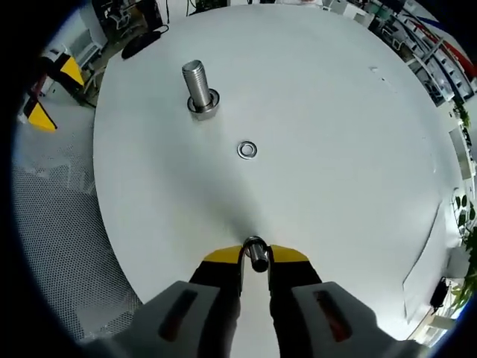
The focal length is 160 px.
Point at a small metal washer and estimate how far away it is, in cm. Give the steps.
Location: (246, 145)
Endpoints: (237, 150), (257, 150)
Span in the image = 257 - 237 = 20 px
Actual span ≈ 2.0 cm
Depth = focal length * actual span / span in the image = 160 * 2.0 / 20 = 16.0 cm
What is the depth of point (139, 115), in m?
0.162
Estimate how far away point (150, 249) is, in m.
0.128
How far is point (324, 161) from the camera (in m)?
0.159
